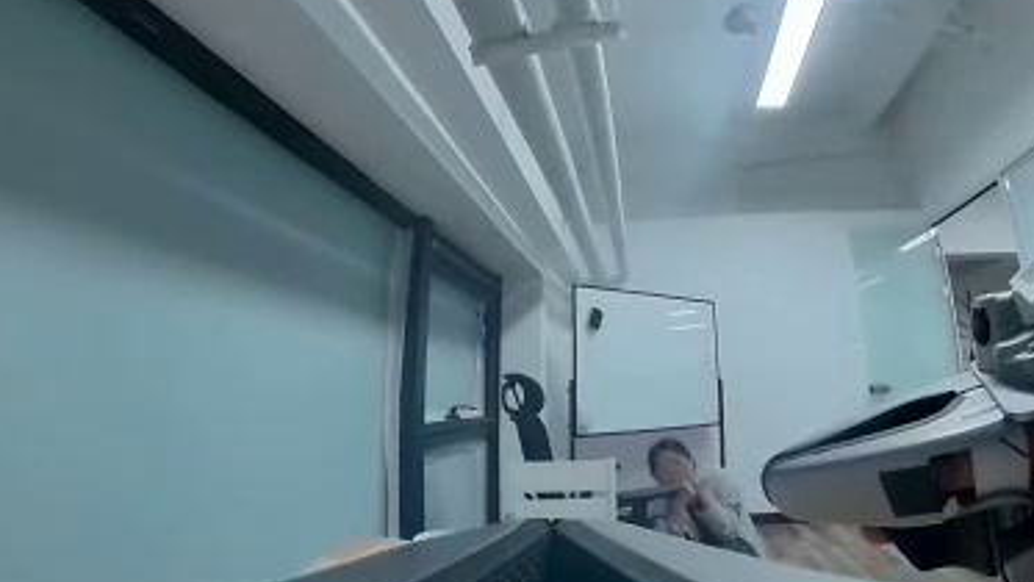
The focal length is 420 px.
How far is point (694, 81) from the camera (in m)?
2.65
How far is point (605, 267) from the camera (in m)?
3.07
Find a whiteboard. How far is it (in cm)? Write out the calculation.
Position in the image: (650, 364)
Edges: (647, 295), (647, 428)
Apparent size = 428 - 295 = 133 px
Real size: about 85.6 cm
Depth = focal length * real size / apparent size = 420 * 85.6 / 133 = 270.3 cm
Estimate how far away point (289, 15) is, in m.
0.65
